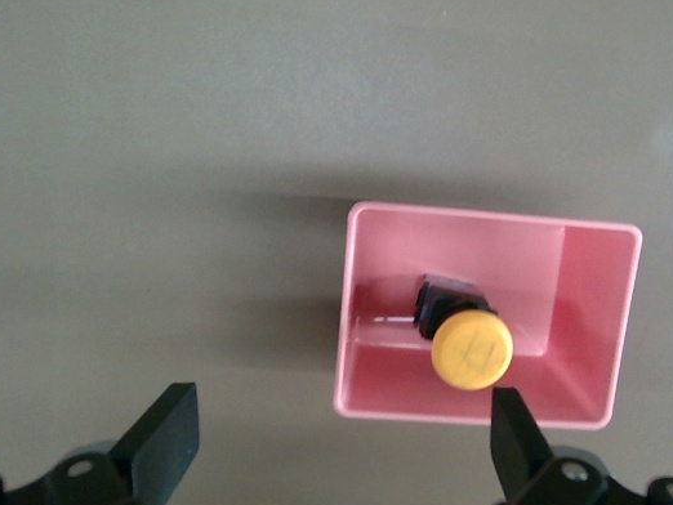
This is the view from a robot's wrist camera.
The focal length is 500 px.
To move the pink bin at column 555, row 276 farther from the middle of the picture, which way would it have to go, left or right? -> right
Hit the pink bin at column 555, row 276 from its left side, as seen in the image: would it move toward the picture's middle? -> no
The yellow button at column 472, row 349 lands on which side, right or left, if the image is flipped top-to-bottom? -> right
